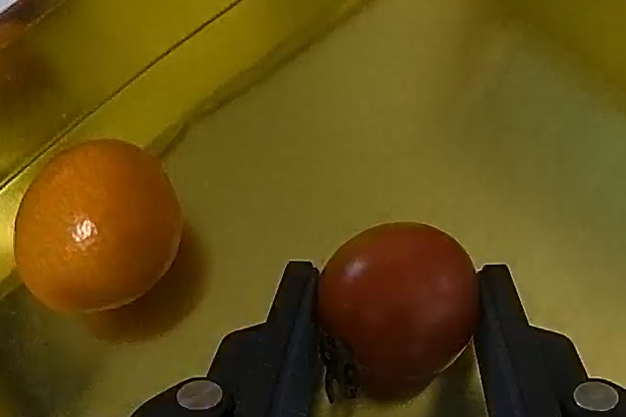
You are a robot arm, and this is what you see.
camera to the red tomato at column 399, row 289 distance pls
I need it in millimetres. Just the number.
106
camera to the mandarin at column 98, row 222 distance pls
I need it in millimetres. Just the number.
111
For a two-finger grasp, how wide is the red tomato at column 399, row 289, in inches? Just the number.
1.1
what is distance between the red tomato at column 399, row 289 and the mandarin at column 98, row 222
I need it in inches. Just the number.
2.4
